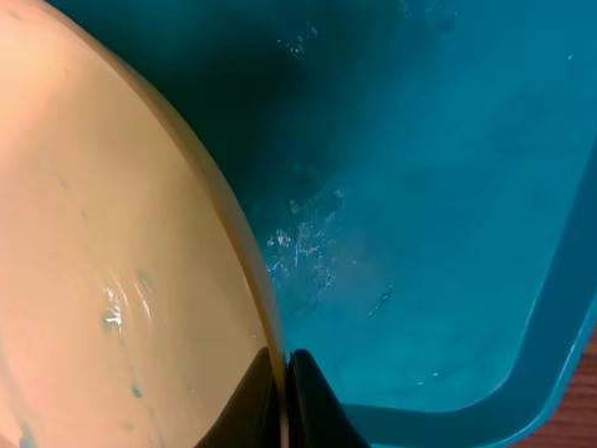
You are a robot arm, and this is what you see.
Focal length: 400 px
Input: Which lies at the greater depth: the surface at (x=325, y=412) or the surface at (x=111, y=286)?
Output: the surface at (x=111, y=286)
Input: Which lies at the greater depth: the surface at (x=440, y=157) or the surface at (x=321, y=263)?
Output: the surface at (x=321, y=263)
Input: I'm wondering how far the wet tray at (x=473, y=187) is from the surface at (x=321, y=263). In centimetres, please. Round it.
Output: 7 centimetres
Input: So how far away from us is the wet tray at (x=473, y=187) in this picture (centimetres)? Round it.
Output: 16 centimetres
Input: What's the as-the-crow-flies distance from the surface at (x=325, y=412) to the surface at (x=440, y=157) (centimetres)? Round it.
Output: 11 centimetres
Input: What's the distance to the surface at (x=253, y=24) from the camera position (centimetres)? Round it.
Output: 14 centimetres
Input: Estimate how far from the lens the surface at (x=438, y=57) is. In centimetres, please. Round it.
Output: 14 centimetres
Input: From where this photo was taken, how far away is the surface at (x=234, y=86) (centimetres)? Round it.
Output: 15 centimetres
